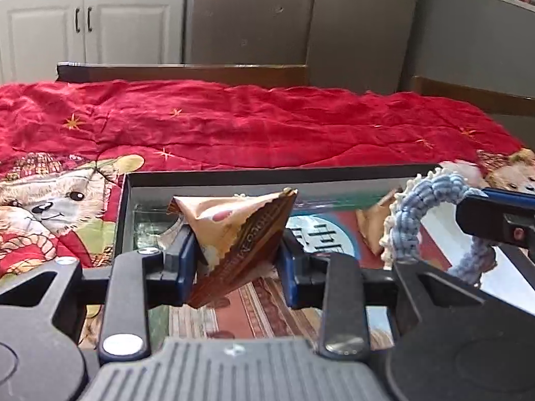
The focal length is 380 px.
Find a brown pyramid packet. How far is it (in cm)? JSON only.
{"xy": [238, 230], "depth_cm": 12.5}
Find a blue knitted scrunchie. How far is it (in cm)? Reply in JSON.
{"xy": [442, 186], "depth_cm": 16.7}
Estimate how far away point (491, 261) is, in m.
0.146
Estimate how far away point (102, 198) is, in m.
0.336
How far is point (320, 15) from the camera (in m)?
1.368
